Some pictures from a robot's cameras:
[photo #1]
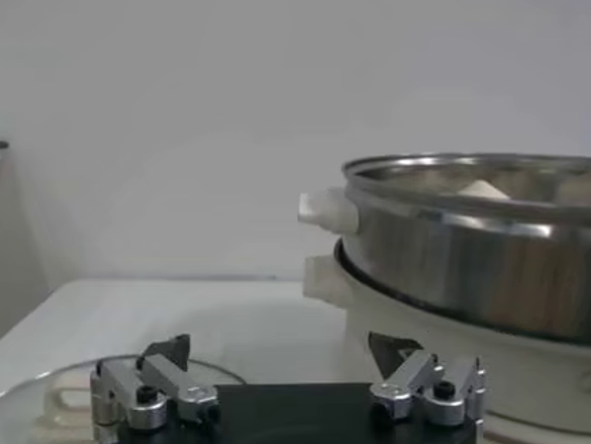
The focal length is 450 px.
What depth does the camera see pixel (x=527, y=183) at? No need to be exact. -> 0.49 metres
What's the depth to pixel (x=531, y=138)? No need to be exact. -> 0.70 metres
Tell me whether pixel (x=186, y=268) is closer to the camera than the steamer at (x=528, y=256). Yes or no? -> No
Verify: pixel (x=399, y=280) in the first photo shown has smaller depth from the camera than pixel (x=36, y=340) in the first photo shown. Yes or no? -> Yes
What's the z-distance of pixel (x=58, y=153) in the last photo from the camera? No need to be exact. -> 0.69 metres
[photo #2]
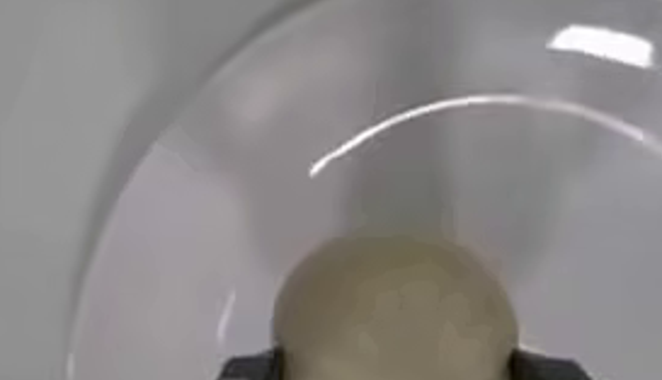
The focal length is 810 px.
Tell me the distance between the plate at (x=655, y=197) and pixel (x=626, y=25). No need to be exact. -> 0.07 metres
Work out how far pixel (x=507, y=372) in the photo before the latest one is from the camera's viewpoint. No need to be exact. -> 0.26 metres
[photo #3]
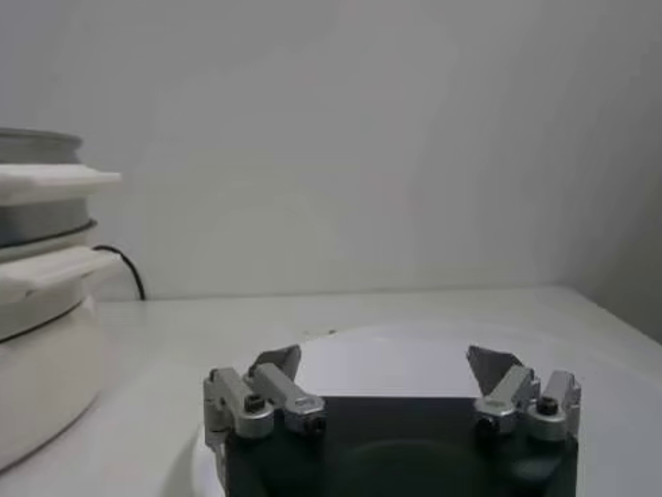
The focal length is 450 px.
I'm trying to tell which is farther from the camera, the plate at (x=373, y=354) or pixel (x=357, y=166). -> Pixel (x=357, y=166)
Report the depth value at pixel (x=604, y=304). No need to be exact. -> 0.65 metres
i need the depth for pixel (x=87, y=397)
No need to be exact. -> 0.37 metres
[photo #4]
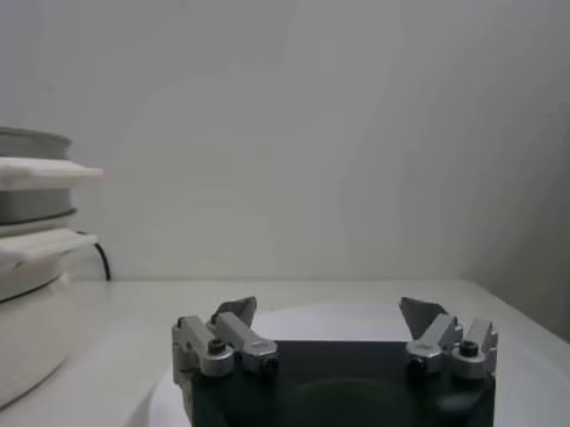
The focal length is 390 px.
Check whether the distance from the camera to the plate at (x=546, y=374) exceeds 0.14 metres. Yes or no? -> Yes
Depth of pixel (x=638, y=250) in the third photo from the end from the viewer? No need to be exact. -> 0.31 metres
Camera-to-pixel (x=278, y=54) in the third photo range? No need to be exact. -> 0.61 metres
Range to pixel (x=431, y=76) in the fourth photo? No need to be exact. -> 0.63 metres
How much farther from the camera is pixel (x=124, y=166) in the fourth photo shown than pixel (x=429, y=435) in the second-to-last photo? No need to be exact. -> 0.53 metres
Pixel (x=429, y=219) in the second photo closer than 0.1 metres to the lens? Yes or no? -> No
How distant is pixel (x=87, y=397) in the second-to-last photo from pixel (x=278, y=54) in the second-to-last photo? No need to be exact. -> 0.46 metres
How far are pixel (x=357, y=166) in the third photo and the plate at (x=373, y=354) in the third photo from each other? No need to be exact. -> 0.30 metres
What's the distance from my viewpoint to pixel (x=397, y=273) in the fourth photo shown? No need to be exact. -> 0.67 metres
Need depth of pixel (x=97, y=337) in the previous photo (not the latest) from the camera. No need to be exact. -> 0.40 metres
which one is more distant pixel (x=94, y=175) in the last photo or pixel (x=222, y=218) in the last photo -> Pixel (x=222, y=218) in the last photo
